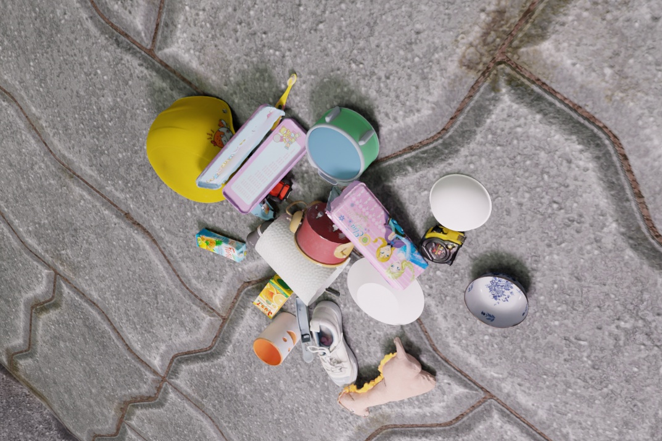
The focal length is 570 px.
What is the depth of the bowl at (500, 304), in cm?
102.2
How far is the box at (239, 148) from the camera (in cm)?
108.2
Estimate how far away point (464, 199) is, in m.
0.96
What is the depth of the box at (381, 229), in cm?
105.4
